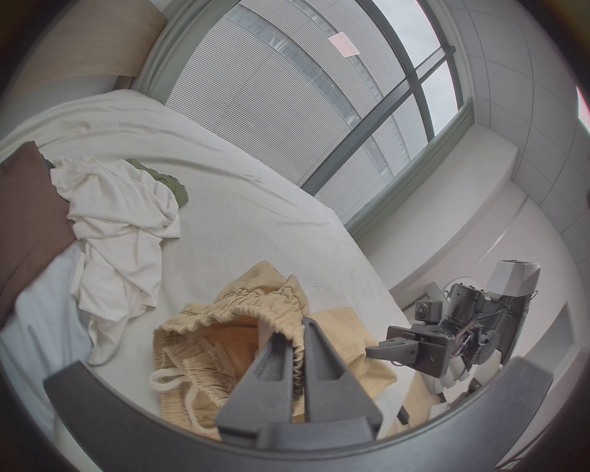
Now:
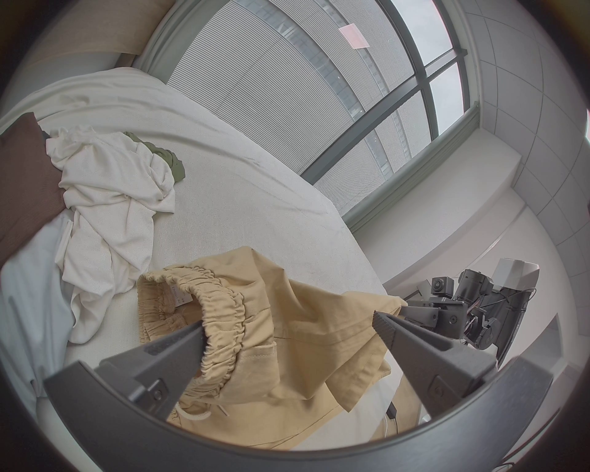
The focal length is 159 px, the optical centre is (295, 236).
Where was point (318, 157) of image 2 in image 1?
[317, 168]
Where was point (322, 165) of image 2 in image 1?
[322, 176]
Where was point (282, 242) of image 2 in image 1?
[285, 258]
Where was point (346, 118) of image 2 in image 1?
[343, 126]
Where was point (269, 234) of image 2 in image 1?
[271, 251]
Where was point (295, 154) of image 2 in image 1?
[295, 167]
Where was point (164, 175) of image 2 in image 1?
[169, 202]
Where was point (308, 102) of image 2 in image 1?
[304, 114]
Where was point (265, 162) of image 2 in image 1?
[265, 177]
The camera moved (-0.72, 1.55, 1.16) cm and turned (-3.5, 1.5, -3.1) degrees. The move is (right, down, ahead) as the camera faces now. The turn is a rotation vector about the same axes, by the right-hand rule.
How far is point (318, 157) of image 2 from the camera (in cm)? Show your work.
Same point in image 1: (317, 168)
Lens distortion: small
Corrected for the turn = (317, 168) rotated by (3.5, -1.5, 3.1) degrees = (317, 158)
Parallax in x = 317 − 318 = -1 px, too small to triangulate
Depth ≈ 138.9 cm
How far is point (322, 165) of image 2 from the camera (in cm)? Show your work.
Same point in image 1: (322, 176)
Lens distortion: small
Corrected for the turn = (322, 176) rotated by (3.5, -1.5, 3.1) degrees = (322, 166)
Parallax in y = 166 − 165 = 1 px, too small to triangulate
Depth ≈ 135.9 cm
